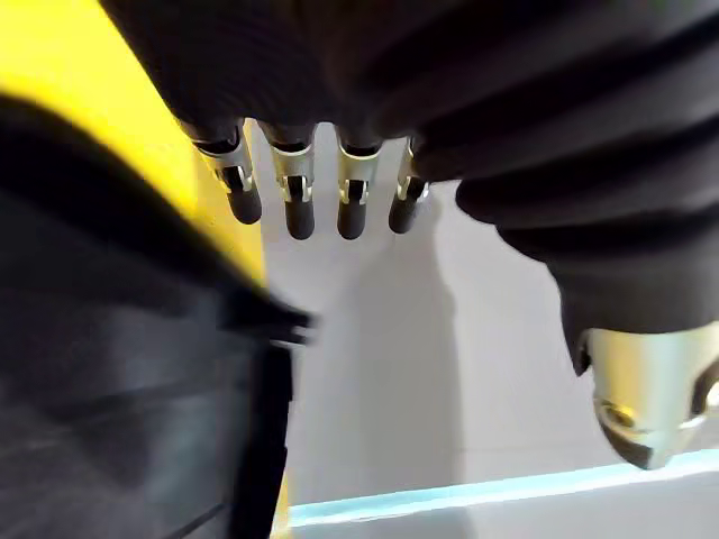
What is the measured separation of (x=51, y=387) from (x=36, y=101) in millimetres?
94

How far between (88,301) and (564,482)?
779 millimetres

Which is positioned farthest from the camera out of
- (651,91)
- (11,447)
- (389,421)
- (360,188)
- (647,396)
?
(389,421)

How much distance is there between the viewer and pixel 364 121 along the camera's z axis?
0.08 m

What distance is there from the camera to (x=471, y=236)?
719 millimetres

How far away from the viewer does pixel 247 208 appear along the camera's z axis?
15.2cm

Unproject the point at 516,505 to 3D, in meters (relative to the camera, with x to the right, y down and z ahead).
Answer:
(0.273, 0.408, 0.610)

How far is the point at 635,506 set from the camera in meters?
0.61

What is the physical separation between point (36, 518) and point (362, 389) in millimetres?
587

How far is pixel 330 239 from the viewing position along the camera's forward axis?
0.72m

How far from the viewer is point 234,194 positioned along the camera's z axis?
5.59 inches

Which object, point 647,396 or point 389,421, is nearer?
point 647,396

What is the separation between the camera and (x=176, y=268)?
178 millimetres

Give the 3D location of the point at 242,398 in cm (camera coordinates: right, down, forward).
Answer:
(-8.5, 7.8, 22.8)

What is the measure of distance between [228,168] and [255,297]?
0.17 metres

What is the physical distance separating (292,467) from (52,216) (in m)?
0.63

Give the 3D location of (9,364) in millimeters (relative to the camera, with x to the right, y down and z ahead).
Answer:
(-97, 22, 89)

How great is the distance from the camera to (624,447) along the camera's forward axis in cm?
14.2

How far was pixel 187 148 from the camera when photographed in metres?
0.21

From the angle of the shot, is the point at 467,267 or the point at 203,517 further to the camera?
the point at 467,267

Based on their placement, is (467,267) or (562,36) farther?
(467,267)

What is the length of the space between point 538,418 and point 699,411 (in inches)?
23.75

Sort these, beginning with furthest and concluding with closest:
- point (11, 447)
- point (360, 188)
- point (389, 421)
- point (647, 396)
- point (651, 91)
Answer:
point (389, 421)
point (360, 188)
point (647, 396)
point (11, 447)
point (651, 91)
